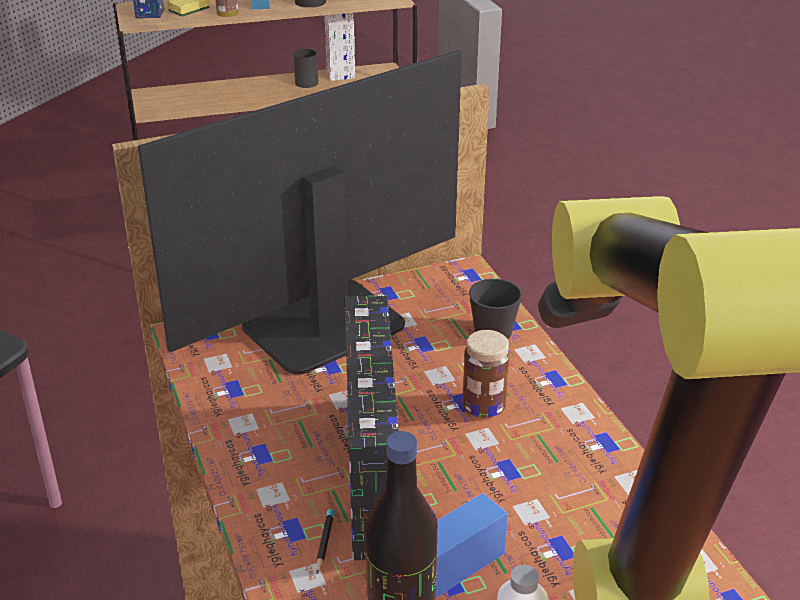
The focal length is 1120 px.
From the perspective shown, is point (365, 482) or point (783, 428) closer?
point (365, 482)

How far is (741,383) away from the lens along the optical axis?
0.853 metres

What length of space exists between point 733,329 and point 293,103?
34.63 inches

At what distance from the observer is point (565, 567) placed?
1362 millimetres

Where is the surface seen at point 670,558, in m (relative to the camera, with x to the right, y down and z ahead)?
(0.257, 0.246, 1.063)

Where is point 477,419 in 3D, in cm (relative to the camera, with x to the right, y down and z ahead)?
(11.0, 17.0, 158.8)

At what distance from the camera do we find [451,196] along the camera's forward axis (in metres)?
1.807

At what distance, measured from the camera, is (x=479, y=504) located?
1.352 m

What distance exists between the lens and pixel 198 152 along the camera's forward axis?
1.470 meters

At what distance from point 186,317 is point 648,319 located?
6.357ft

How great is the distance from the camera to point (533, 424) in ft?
5.182

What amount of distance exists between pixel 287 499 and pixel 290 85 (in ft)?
6.760

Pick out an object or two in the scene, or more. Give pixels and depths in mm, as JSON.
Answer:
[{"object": "bottle", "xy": [401, 531], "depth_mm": 1133}, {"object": "cup", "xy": [495, 305], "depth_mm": 1766}]

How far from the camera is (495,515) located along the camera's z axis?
133.7cm

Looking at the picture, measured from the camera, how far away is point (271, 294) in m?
1.666

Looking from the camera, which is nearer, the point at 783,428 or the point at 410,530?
the point at 410,530

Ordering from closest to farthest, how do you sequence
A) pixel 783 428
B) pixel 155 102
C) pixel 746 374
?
pixel 746 374, pixel 783 428, pixel 155 102

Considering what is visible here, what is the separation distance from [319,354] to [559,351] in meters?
0.369
